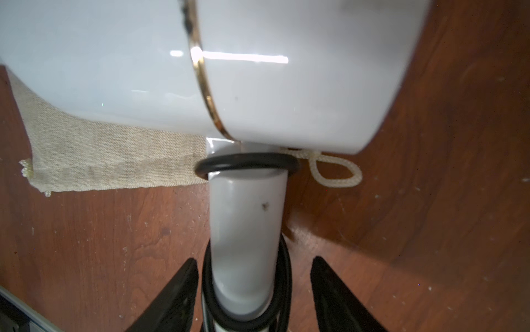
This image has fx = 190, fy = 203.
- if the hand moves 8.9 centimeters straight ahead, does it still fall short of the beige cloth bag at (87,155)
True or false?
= False.
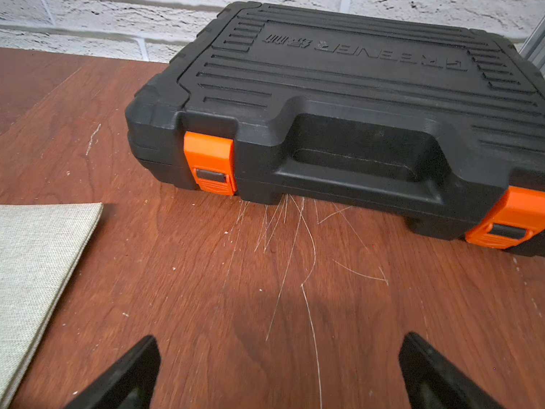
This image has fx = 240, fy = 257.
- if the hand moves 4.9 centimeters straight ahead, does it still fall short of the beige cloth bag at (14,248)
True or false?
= True.
